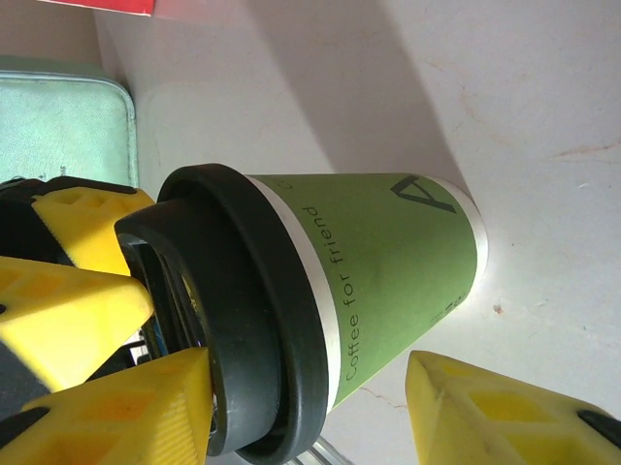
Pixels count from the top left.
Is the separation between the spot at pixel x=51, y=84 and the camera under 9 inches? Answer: no
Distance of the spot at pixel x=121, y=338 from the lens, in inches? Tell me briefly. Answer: The range from the camera to the spot at pixel x=121, y=338 is 5 inches.
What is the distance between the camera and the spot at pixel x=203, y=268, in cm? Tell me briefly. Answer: The spot at pixel x=203, y=268 lies at roughly 8 centimetres from the camera.
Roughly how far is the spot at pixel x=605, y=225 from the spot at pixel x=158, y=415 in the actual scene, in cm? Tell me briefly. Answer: distance from the spot at pixel x=605, y=225 to the spot at pixel x=158, y=415 is roughly 14 centimetres
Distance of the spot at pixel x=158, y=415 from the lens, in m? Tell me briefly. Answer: The range from the camera to the spot at pixel x=158, y=415 is 0.06 metres.
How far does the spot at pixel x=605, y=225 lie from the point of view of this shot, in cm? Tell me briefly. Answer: The distance from the camera to the spot at pixel x=605, y=225 is 12 centimetres.
